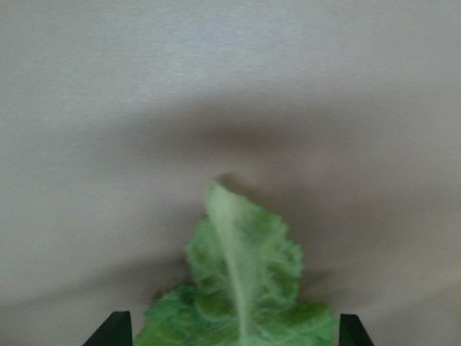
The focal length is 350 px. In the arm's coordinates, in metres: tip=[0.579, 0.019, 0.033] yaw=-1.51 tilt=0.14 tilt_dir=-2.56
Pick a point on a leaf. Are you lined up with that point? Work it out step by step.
Leaf: at (228, 342)
Going straight down, the gripper lands at: (238, 298)
Offset right in the image ~ -0.007 m
Offset up in the image ~ -0.028 m
Image right, in the arm's axes = (cos(yaw), sin(yaw)) = (cos(-1.51), sin(-1.51)) = (0.061, -0.998)
Image up, in the arm's axes = (-sin(yaw), cos(yaw)) = (0.998, 0.061)
Move = offset right * image right + offset up * image up = -0.007 * (0.061, -0.998) + (-0.028) * (0.998, 0.061) = (-0.028, 0.005) m
Target = tip + move = (0.579, 0.019) + (-0.028, 0.005) = (0.551, 0.024) m
Distance to move = sqrt((-0.028)**2 + 0.005**2) = 0.028 m
Lined up (within 0.02 m)? 0.028 >= 0.02, so no
